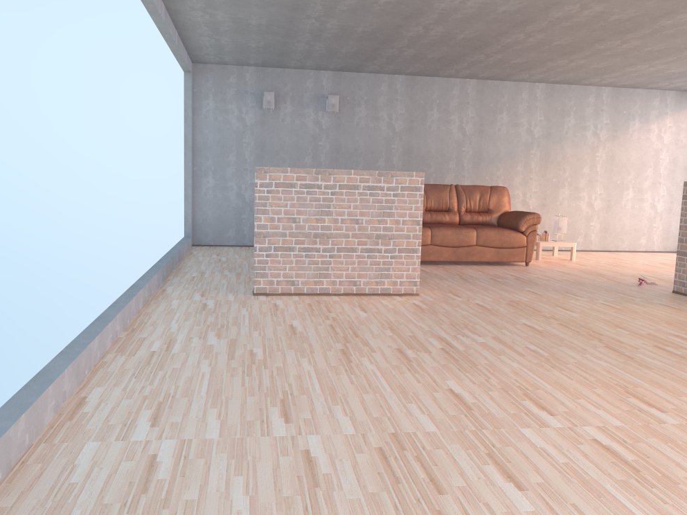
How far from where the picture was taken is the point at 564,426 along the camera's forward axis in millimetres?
2502

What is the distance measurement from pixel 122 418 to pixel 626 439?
198cm

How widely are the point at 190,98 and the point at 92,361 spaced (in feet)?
19.2

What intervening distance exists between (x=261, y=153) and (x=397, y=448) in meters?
6.77

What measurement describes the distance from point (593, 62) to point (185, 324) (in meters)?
5.98

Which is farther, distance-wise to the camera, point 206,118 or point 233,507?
point 206,118

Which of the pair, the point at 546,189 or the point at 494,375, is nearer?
the point at 494,375

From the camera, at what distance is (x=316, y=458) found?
214cm

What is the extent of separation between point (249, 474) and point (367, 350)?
1.60 metres

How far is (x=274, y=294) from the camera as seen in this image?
201 inches

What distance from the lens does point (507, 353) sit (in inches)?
141

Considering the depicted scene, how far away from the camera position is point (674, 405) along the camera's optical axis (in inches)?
110

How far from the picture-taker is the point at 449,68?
8054 millimetres

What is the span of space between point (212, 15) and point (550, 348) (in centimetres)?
429

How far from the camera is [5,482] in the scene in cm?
191

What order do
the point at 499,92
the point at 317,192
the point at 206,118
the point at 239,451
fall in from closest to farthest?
the point at 239,451 → the point at 317,192 → the point at 206,118 → the point at 499,92

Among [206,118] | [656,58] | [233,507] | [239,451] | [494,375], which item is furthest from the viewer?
[206,118]

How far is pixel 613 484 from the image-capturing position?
2.02 metres

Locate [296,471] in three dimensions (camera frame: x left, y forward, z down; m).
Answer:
(0.16, 2.04, 0.71)

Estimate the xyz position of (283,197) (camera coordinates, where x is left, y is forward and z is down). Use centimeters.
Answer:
(49, 502, -49)

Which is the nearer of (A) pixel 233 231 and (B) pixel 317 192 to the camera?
(B) pixel 317 192

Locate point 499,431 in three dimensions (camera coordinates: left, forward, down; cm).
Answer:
(-62, 243, 69)

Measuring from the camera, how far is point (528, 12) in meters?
5.38
